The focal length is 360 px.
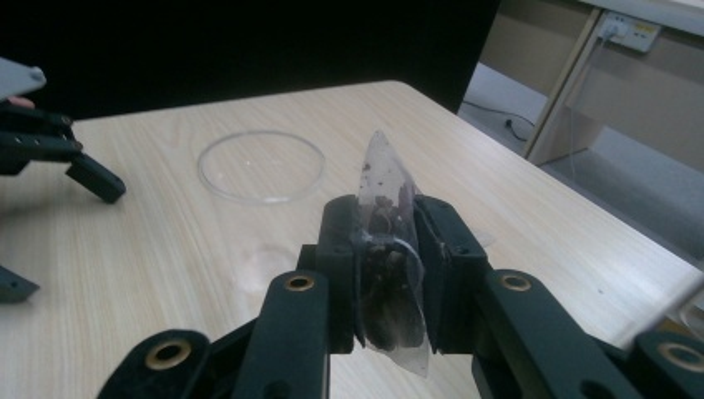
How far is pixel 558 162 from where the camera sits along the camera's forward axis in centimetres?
163.6

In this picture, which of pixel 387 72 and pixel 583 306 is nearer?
pixel 583 306

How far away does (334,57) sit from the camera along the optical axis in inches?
35.45

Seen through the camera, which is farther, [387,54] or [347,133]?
[387,54]

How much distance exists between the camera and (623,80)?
3.965 ft

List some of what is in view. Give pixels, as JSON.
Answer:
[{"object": "small clear packet", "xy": [387, 208]}, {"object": "clear cup", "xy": [261, 163]}]

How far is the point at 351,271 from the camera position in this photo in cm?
7.5

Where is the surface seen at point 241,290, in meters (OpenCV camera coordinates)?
(-0.075, 0.062, 0.245)

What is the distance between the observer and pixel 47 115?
0.875ft

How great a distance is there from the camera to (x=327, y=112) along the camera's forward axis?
457 mm

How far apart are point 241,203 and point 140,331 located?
4.52 inches

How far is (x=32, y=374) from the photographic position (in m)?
0.197

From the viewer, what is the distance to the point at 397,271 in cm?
7.9

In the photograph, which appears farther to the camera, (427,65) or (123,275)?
(427,65)

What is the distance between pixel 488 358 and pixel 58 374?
0.777 ft

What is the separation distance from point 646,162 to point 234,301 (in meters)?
2.092

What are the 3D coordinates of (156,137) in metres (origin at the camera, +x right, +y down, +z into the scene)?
(-0.202, -0.064, 0.372)

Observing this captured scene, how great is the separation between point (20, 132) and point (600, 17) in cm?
153.3
